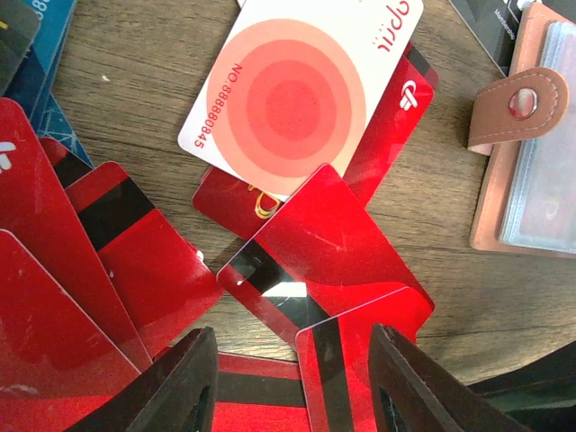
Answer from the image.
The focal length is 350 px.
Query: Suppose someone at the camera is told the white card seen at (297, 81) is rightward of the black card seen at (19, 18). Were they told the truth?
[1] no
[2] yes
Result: 2
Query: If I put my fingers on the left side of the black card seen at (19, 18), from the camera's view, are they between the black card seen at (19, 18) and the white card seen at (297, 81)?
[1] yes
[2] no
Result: 2
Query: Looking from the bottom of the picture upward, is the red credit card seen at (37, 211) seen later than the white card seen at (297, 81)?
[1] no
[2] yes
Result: 1
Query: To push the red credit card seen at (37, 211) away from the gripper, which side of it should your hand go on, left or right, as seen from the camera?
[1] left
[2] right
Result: 2
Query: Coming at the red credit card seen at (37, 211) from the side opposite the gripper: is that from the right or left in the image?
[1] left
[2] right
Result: 1
